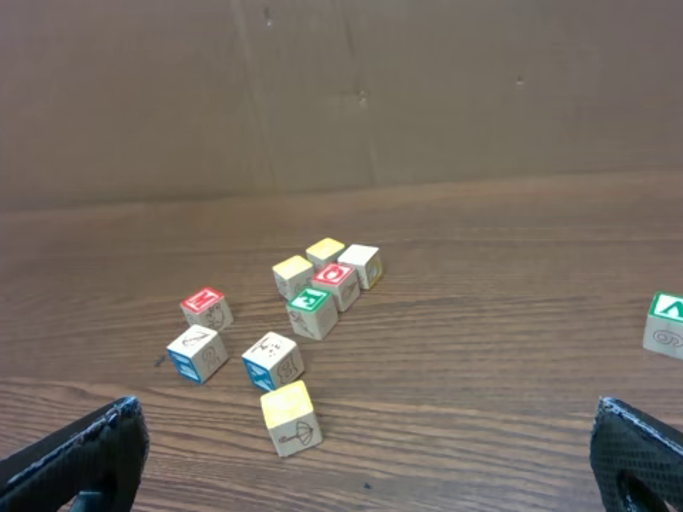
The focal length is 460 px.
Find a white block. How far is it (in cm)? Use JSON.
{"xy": [197, 353], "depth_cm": 35.3}
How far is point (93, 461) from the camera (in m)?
0.08
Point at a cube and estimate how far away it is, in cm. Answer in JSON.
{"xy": [289, 414], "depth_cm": 28.5}
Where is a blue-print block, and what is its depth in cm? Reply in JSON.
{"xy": [261, 377], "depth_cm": 33.8}
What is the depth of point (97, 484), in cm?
8.0
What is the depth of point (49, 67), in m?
0.68
